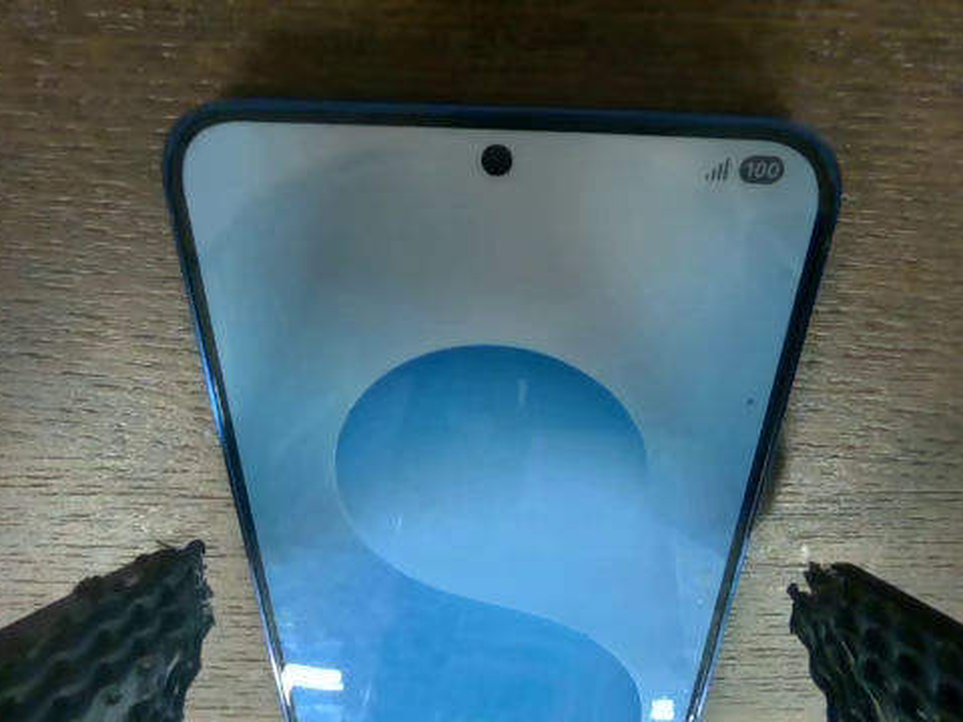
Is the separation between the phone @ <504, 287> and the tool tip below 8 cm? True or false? true
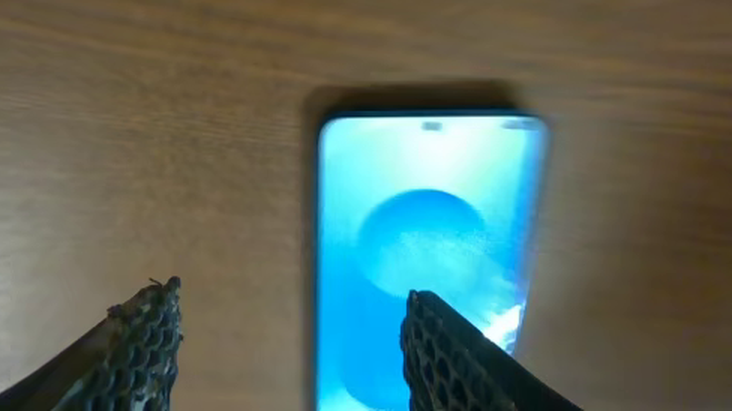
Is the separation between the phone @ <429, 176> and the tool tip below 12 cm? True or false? true
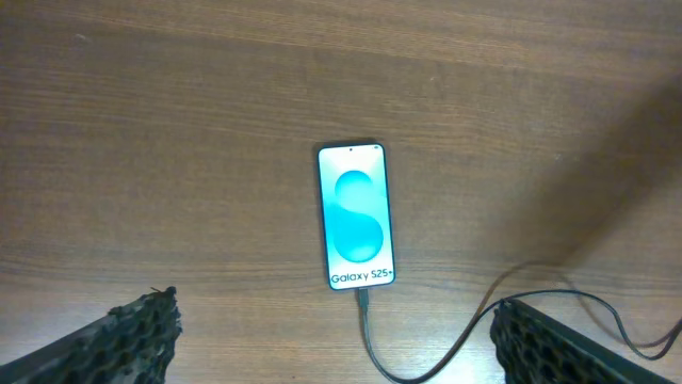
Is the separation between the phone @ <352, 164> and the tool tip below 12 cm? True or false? false
